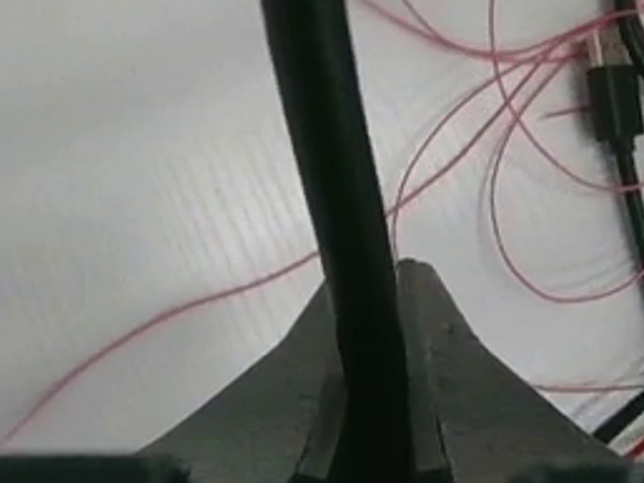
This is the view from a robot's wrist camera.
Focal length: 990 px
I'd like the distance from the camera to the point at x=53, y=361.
~31.2 cm

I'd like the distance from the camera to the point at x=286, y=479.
~7.3 cm

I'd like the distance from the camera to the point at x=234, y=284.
~32.4 cm

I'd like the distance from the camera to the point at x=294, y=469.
~7.6 cm

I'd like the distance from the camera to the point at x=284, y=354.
~10.7 cm

